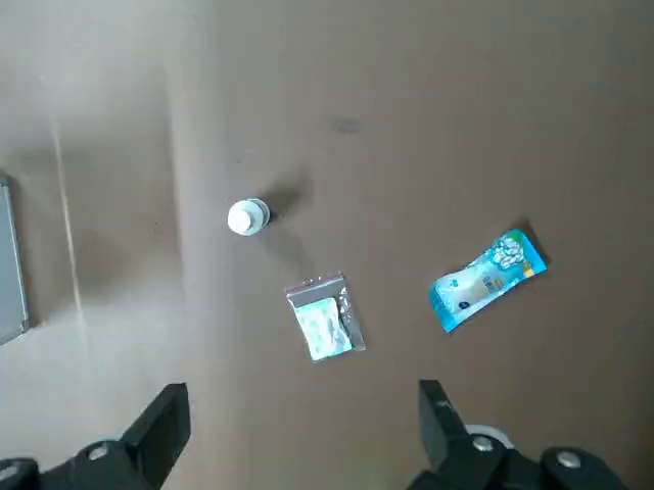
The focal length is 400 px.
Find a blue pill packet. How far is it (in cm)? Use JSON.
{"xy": [457, 295], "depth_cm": 59.1}
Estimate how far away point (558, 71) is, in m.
0.543
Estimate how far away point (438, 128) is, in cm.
55.7
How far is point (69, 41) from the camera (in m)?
0.544
